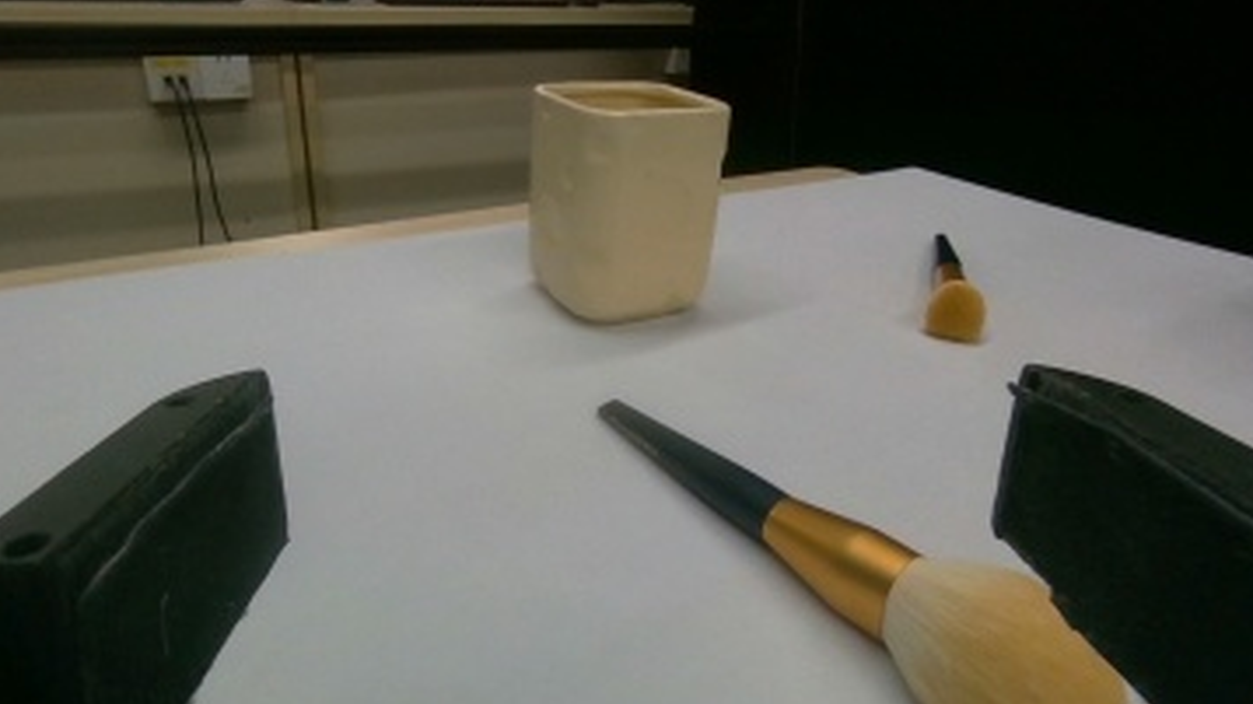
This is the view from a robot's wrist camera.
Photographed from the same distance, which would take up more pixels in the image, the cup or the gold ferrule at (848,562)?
the cup
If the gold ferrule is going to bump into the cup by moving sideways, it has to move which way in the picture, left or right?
left
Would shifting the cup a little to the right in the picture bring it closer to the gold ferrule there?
yes
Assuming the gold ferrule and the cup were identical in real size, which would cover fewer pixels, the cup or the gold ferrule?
the cup
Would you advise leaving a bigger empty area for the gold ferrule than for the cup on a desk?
no
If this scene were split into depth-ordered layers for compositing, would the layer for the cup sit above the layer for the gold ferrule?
no
